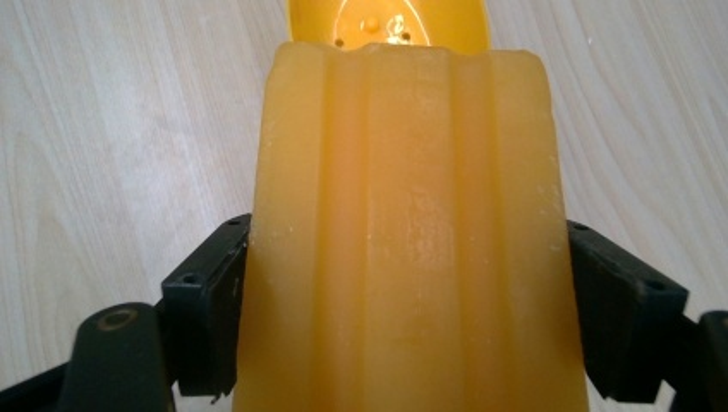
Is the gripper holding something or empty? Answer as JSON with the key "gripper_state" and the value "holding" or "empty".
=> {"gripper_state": "holding"}
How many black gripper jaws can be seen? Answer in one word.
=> Two
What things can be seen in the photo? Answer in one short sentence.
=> A yellow-orange ridged block, black gripper jaws, part of a shiny yellow object and a pale wood-grain surface are in view.
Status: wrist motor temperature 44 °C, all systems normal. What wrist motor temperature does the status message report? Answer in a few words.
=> 44 °C
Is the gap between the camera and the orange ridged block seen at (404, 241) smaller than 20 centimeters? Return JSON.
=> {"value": true}
